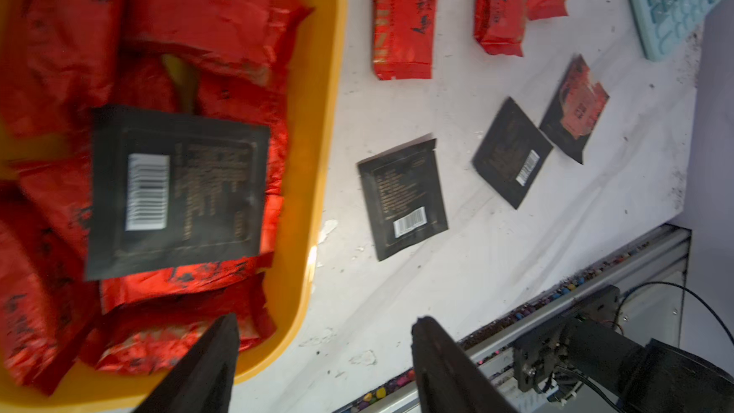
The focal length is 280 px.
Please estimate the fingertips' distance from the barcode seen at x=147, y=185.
Approximately 11.0 cm.
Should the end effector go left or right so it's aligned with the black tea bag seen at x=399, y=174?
Right.
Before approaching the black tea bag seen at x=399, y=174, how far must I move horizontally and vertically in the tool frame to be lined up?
6.2 cm to the right, then 2.6 cm down.
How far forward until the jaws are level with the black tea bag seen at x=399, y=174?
Approximately 16.0 cm.
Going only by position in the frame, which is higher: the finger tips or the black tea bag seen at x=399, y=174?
The black tea bag seen at x=399, y=174.
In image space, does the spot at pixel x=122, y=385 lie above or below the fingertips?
Below.
